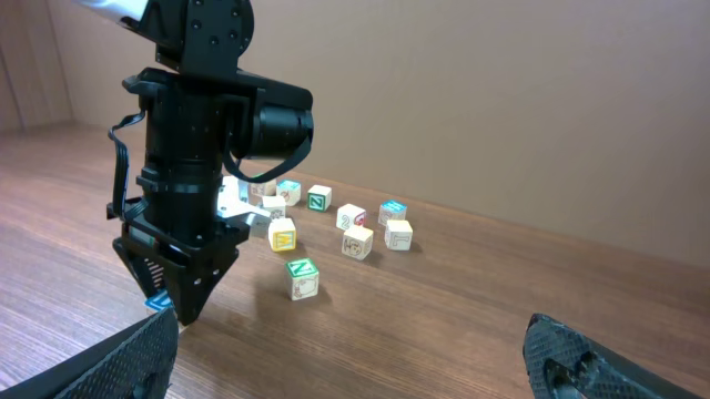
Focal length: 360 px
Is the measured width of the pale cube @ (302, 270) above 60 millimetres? No
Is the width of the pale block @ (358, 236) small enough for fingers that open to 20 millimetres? No
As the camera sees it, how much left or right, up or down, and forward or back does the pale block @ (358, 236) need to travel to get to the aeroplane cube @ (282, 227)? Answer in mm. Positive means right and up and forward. (-96, 11, 0)
